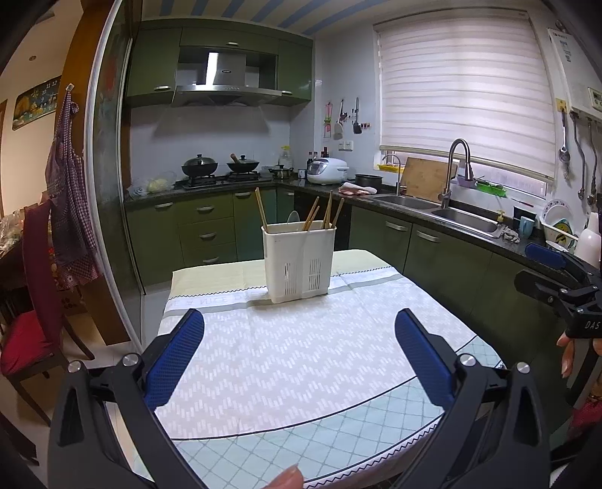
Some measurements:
Measured from the camera, the farther of the point at 196,271 and the point at 272,101 is the point at 272,101.
The point at 418,127 is at a depth of 1.37 m.
The distance from the camera to the point at 443,175 is 1.26 m.
Out of the point at 398,294 and the point at 417,96, closest to the camera is the point at 398,294.
Measured point to point, the point at 398,294 and the point at 417,96 are 1.59 m apart.
The camera sees the point at 151,235 at a depth of 1.51 m.
